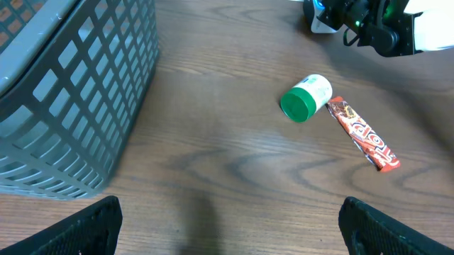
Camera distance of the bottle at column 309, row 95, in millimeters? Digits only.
421

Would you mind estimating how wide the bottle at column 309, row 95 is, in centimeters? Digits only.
6.2

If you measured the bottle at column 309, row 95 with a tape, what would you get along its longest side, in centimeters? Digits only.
10.0

